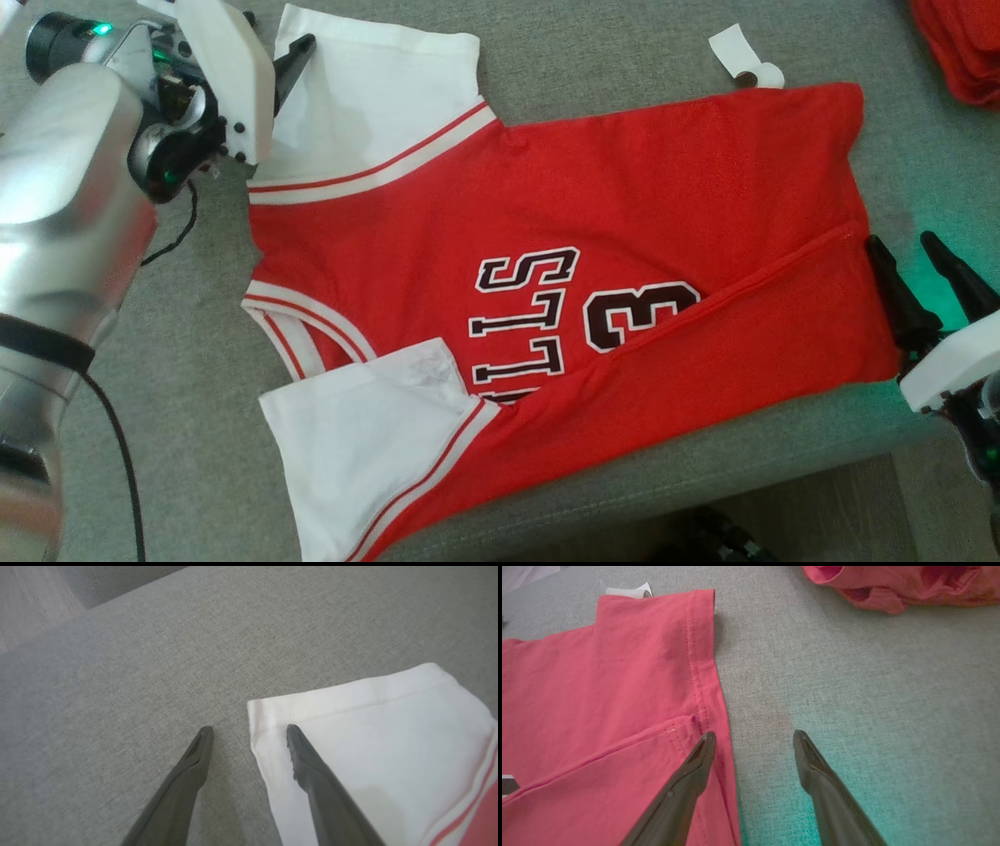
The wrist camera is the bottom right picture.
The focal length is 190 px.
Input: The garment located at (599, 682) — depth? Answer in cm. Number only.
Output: 13
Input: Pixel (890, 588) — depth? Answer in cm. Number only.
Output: 11
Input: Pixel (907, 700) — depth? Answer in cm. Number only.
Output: 11
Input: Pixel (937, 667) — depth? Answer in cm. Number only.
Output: 11
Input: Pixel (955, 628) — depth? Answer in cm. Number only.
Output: 12
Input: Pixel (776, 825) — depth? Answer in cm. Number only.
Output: 10
